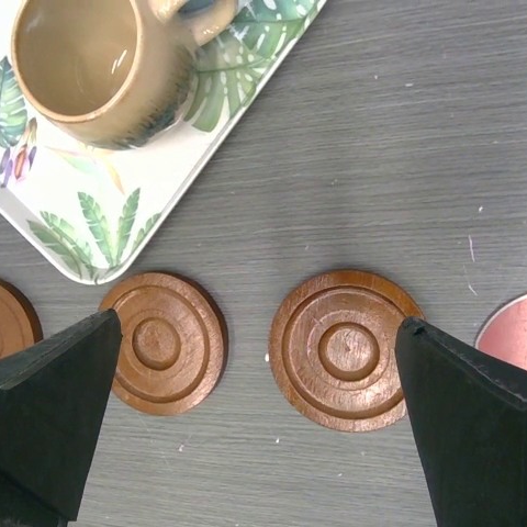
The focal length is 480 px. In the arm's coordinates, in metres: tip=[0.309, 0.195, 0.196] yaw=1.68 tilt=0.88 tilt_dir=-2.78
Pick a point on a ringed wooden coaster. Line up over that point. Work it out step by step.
Ringed wooden coaster: pixel (339, 317)
Where the gripper would land: (334, 288)
Error right in the image ~ 0.003 m
Error up in the image ~ -0.019 m
Image right, in the arm's axes = (cos(yaw), sin(yaw)) = (cos(1.68), sin(1.68)) = (-0.109, 0.994)
Image up, in the arm's axes = (-sin(yaw), cos(yaw)) = (-0.994, -0.109)
Move = error right * image right + error up * image up = 0.003 * (-0.109, 0.994) + (-0.019) * (-0.994, -0.109) = (0.019, 0.005) m
Goal = tip + move = (0.309, 0.195) + (0.019, 0.005) = (0.328, 0.200) m
Distance to move = sqrt(0.019**2 + 0.005**2) = 0.01965 m
Lined up before moving (within 0.02 m)? 0.01965 < 0.02, so yes
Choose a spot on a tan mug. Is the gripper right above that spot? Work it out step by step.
Tan mug: pixel (103, 52)
Where the gripper would land: (334, 288)
Error right in the image ~ -0.152 m
Error up in the image ~ 0.161 m
Image right, in the arm's axes = (cos(yaw), sin(yaw)) = (cos(1.68), sin(1.68)) = (-0.109, 0.994)
Image up, in the arm's axes = (-sin(yaw), cos(yaw)) = (-0.994, -0.109)
Move = error right * image right + error up * image up = -0.152 * (-0.109, 0.994) + 0.161 * (-0.994, -0.109) = (-0.143, -0.169) m
Goal = tip + move = (0.309, 0.195) + (-0.143, -0.169) = (0.166, 0.026) m
Distance to move = sqrt((-0.143)**2 + (-0.169)**2) = 0.221 m
Lined up (within 0.02 m)? 0.221 >= 0.02, so no
